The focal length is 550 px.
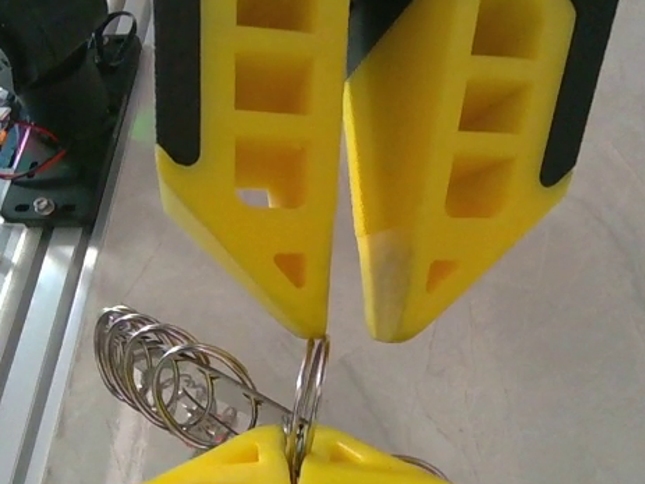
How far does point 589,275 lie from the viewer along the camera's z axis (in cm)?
35.9

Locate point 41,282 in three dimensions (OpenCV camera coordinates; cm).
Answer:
(-19.1, 2.7, 35.8)

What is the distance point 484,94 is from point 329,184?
0.03 metres

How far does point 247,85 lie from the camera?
77mm

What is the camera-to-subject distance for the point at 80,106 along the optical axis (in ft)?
1.27

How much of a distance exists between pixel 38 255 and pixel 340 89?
356mm

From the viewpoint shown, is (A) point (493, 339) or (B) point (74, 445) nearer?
(B) point (74, 445)

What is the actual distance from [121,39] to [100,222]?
0.19m

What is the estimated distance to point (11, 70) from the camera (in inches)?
13.02

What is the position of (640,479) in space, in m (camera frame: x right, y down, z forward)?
(0.167, 0.125, 0.295)

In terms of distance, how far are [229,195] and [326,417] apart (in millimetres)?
258

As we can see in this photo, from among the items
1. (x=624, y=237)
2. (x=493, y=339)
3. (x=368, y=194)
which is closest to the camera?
(x=368, y=194)

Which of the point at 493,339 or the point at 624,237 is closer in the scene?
the point at 493,339

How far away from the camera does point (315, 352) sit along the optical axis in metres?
0.09

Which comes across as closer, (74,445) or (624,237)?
(74,445)

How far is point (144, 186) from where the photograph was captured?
1.310 feet

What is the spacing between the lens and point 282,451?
8.0 cm

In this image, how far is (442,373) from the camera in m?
0.33

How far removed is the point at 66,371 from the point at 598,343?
32.3cm

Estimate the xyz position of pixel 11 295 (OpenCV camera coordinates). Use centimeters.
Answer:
(-20.9, 3.6, 35.3)

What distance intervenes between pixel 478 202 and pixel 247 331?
0.868 feet

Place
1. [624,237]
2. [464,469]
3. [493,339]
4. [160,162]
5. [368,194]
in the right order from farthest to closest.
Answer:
[624,237] > [493,339] > [464,469] > [368,194] > [160,162]

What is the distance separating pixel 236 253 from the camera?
0.08m
